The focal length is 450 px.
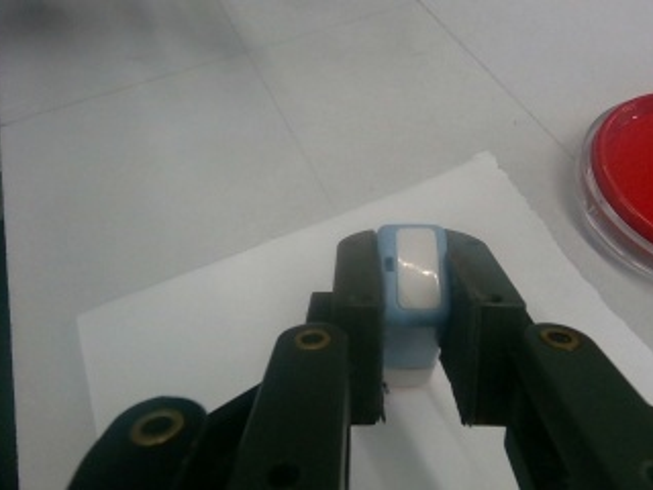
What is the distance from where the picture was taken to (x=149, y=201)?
16.8 centimetres

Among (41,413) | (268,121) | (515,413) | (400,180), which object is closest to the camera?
(515,413)

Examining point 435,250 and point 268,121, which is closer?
point 435,250

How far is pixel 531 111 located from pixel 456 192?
55 millimetres

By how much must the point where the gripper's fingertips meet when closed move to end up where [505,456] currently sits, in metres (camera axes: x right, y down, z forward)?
(0.028, 0.050, 0.002)

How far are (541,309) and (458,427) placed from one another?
0.045 metres

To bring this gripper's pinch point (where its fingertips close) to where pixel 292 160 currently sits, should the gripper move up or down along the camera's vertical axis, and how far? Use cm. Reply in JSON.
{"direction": "up", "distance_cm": 3.9}

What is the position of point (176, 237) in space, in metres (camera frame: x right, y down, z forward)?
(-0.051, -0.003, 0.159)

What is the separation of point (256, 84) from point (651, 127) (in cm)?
15.8

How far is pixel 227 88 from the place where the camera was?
0.198m

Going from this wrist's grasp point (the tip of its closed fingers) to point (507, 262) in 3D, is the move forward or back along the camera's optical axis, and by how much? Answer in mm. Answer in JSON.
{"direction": "forward", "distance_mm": 30}

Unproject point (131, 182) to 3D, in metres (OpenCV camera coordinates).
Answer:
(-0.073, -0.023, 0.174)

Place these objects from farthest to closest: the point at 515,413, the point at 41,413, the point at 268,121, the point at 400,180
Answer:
the point at 268,121 > the point at 400,180 > the point at 41,413 > the point at 515,413

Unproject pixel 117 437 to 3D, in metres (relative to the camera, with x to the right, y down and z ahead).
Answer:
(-0.025, 0.024, 0.057)

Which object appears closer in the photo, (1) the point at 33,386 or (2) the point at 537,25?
(1) the point at 33,386

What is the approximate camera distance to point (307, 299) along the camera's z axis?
142 millimetres

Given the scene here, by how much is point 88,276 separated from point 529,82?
0.615ft

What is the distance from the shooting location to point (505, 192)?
155 millimetres

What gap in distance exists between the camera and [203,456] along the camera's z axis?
57mm

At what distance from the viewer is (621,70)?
7.22 inches

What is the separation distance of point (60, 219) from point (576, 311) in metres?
0.179

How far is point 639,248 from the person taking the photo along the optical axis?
0.424ft

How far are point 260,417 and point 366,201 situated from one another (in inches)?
4.47

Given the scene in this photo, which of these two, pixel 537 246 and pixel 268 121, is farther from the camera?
pixel 268 121

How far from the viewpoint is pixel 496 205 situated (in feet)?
0.502

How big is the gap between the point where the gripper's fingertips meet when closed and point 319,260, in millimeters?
43

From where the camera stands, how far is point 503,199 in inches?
6.07
